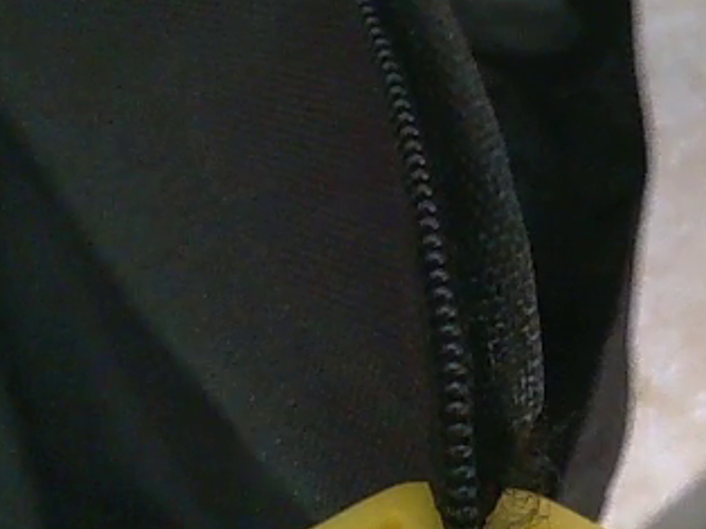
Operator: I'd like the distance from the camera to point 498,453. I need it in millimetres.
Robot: ~80 millimetres
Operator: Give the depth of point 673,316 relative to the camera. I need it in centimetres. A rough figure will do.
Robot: ~39 centimetres
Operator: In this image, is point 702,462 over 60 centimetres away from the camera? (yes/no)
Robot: no
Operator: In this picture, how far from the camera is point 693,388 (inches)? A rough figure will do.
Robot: ~15 inches
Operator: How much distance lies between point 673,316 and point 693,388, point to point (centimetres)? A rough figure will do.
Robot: ~3 centimetres
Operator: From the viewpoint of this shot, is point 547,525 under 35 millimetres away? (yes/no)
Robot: no
